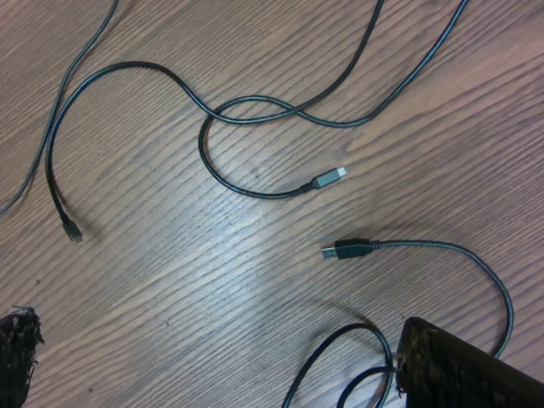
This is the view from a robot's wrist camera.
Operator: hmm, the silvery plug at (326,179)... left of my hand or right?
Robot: To line up with the silvery plug at (326,179), the gripper must shift right.
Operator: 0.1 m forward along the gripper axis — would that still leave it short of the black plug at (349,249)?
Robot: Yes
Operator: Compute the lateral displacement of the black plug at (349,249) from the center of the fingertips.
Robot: Laterally, the black plug at (349,249) lies away from the gripper tips by 10.8 cm right.
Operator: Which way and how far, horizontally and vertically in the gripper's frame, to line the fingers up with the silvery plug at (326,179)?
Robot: The in-plane displacement from the gripper axis to the silvery plug at (326,179) amounts to 9.1 cm right and 4.5 cm down.
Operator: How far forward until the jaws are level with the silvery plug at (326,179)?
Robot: Counting only the direction the gripper points, the silvery plug at (326,179) is ahead of the jaw tips by 23.0 cm.
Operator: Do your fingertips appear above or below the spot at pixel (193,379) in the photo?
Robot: The fingertips appear above the spot at pixel (193,379) in the photo.
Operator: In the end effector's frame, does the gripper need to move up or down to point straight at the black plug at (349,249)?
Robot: In the tool frame, pointing straight at the black plug at (349,249) requires the gripper to move down.
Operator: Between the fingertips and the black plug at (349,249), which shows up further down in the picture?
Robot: The fingertips are further down in the picture.
